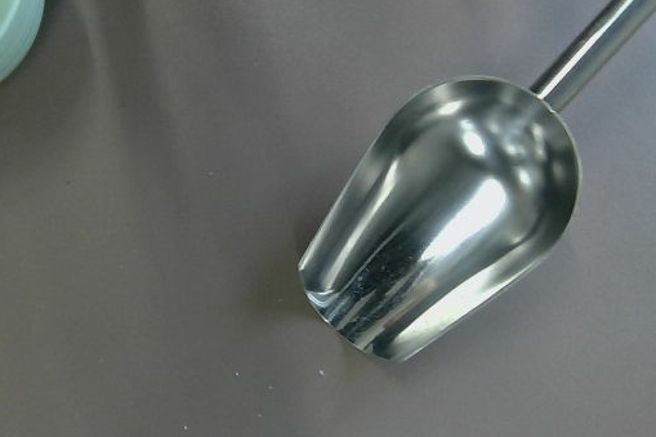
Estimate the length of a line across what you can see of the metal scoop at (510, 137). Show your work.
Physical size ≈ 8.2 cm
Edge pixels: (443, 84), (578, 191)
Size in pixels = √((578 − 443)² + (191 − 84)²) = 172 px
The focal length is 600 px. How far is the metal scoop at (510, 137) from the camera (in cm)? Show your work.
Depth = focal length × physical size / size in pixels = 600 × 8.2 / 172 = 28.6 cm
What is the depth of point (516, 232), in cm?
29.0
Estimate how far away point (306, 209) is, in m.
0.316
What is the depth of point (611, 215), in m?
0.311
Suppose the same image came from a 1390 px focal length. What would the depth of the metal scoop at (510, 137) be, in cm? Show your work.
Depth = focal length × physical size / size in pixels = 1390 × 8.2 / 172 = 66.3 cm
